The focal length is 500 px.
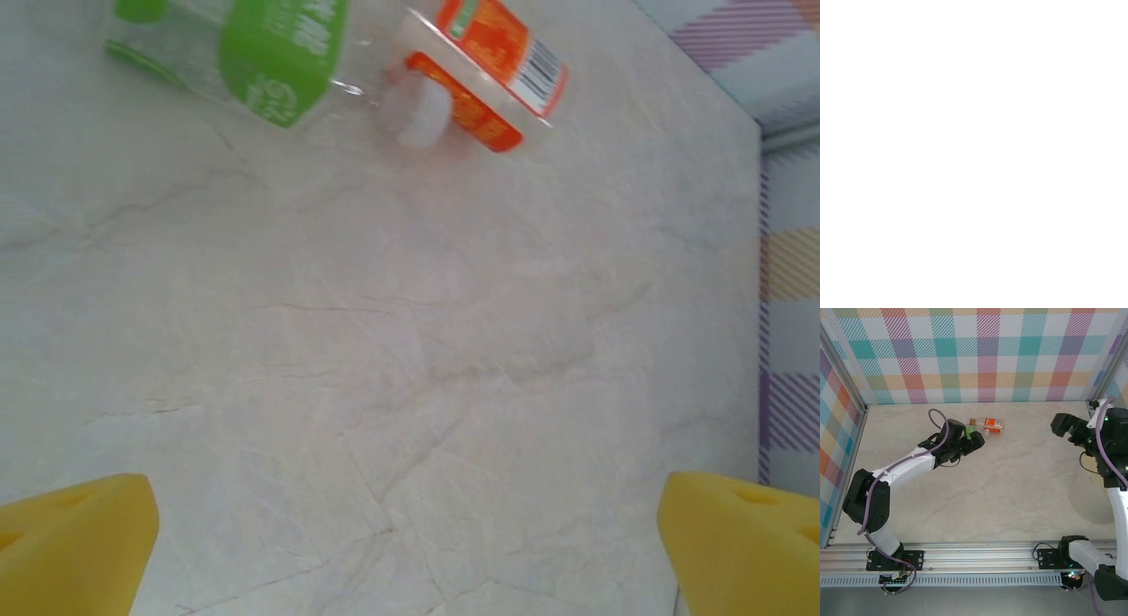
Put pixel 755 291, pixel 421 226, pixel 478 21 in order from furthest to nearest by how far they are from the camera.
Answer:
pixel 755 291
pixel 421 226
pixel 478 21

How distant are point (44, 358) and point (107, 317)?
24 mm

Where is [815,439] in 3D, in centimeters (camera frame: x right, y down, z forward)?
(45.9, 14.4, 55.3)

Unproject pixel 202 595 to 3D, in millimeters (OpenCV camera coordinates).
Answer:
(-80, 115, 200)

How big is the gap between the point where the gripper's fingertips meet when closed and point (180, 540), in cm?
14.7

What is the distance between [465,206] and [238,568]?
0.719 ft

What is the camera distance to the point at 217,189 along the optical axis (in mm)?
214

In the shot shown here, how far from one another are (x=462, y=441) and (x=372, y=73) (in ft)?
0.68

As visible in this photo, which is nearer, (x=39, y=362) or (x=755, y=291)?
(x=39, y=362)

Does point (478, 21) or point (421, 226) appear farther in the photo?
point (421, 226)

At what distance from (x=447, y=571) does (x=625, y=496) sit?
0.588ft

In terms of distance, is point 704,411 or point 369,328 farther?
point 704,411

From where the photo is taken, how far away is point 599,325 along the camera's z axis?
1.225 ft

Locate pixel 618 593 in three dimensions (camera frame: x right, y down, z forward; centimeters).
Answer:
(15.8, 20.8, 36.5)

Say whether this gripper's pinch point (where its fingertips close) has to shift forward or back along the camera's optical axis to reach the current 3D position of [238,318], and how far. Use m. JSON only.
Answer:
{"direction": "forward", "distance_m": 0.123}

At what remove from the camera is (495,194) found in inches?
12.41

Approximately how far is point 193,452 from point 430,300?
0.14 m

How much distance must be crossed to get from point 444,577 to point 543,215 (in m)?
0.23

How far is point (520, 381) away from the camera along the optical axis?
0.32 meters

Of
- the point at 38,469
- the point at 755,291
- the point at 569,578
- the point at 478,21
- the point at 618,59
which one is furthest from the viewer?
the point at 755,291

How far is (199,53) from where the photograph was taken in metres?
0.17

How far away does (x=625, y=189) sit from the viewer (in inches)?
16.04

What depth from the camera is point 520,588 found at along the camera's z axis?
307 mm

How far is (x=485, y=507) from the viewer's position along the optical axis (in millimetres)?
294

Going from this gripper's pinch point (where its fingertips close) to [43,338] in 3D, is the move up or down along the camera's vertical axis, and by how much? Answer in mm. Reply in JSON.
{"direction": "up", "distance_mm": 25}

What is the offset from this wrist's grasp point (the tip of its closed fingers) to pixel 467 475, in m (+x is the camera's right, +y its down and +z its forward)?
(0.036, 0.059, 0.194)

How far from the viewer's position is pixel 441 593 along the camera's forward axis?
270mm
